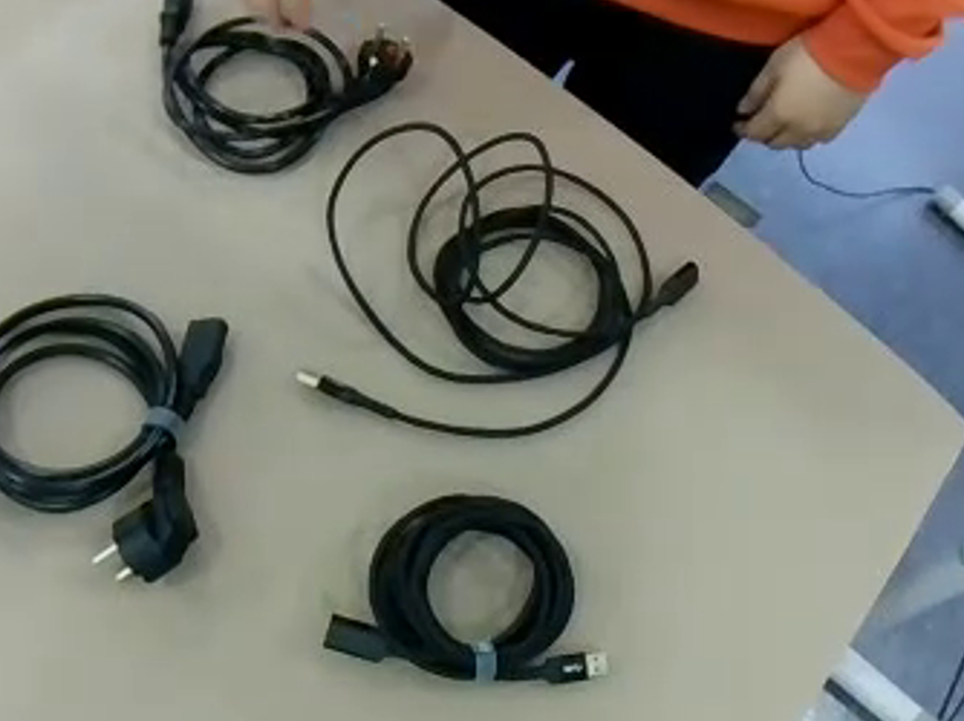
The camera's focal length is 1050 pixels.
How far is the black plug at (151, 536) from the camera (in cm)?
53.5
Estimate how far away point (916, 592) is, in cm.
142.3
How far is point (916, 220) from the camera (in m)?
1.94
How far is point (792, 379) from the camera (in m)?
0.65
